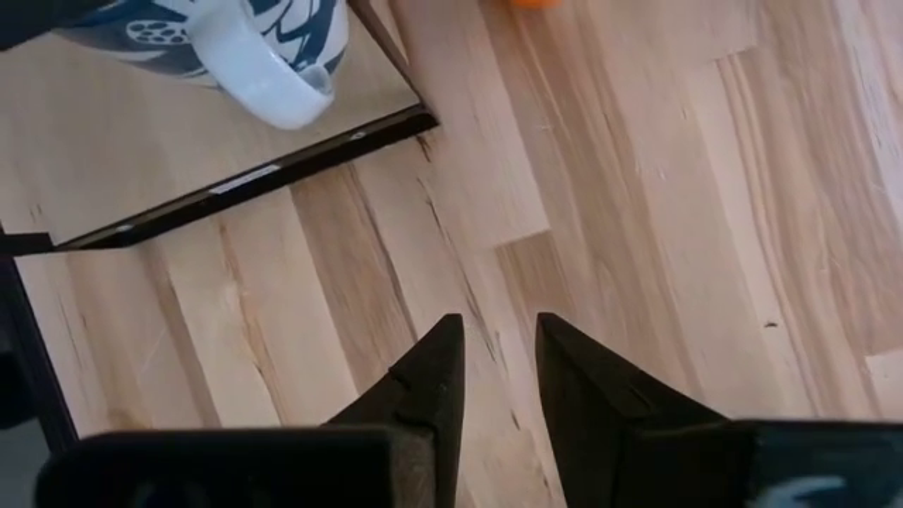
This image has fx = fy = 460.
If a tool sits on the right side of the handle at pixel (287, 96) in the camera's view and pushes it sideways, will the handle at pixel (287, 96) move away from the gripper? Yes.
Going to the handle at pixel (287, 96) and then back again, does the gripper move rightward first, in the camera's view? No.
